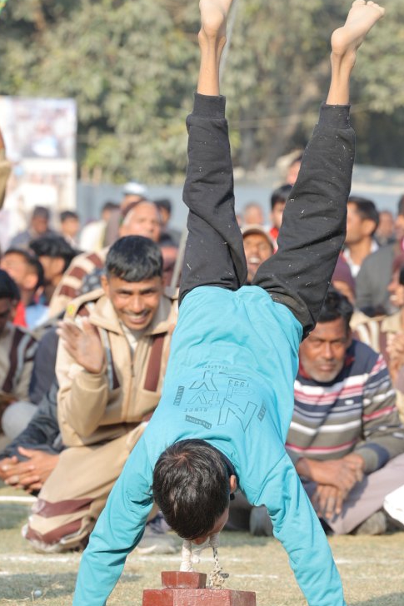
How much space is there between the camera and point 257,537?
8.26 meters

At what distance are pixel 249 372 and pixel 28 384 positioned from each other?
6.09 meters

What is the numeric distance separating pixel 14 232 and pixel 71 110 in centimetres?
251

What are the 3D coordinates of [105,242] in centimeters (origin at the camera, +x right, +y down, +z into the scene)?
(-105, -66, 1566)

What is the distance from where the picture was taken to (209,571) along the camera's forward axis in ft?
21.4

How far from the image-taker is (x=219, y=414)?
448 cm

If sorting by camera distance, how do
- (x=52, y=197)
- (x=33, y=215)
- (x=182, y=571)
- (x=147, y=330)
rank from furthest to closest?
(x=52, y=197), (x=33, y=215), (x=147, y=330), (x=182, y=571)

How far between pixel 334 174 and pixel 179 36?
25.5m

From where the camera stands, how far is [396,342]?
31.9 ft

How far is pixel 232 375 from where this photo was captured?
470 cm

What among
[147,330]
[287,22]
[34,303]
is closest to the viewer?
[147,330]

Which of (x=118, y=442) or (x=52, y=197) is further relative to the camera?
(x=52, y=197)

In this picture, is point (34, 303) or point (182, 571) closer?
point (182, 571)

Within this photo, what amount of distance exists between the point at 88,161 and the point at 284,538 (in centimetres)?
2660

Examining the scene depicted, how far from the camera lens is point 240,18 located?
3113cm

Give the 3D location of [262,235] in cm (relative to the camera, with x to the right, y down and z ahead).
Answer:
(42, -47, 999)

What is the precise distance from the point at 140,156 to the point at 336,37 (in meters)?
24.4

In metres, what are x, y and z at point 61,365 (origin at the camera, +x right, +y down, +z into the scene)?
(-0.73, 0.32, 7.43)

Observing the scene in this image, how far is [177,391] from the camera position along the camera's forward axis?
184 inches

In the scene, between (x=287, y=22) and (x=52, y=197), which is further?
(x=287, y=22)

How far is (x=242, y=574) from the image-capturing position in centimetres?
649

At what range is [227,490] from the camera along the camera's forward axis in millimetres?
4253

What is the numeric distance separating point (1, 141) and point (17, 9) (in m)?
21.6
